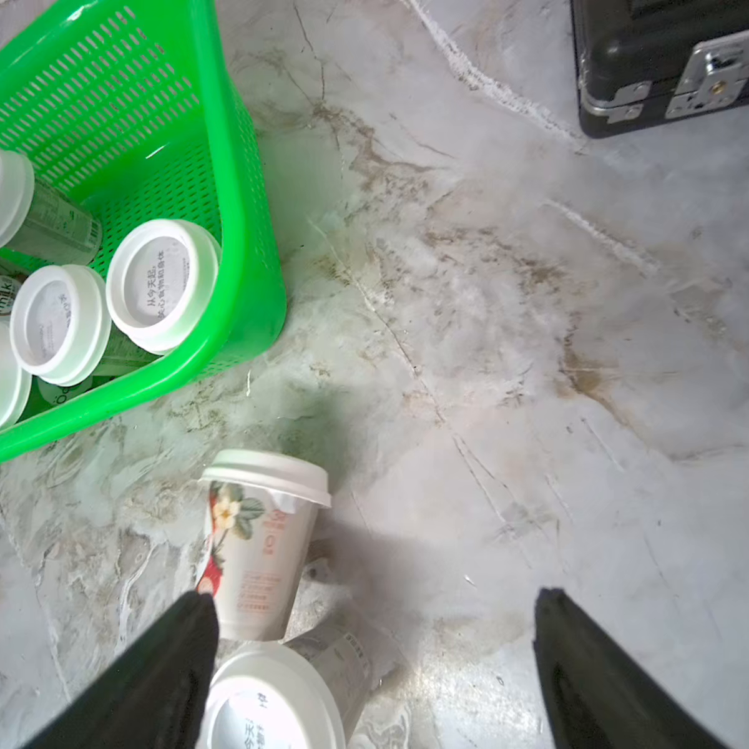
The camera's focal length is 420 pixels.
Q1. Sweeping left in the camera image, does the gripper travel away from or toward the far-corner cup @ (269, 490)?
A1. toward

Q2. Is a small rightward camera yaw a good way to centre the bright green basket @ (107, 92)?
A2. no

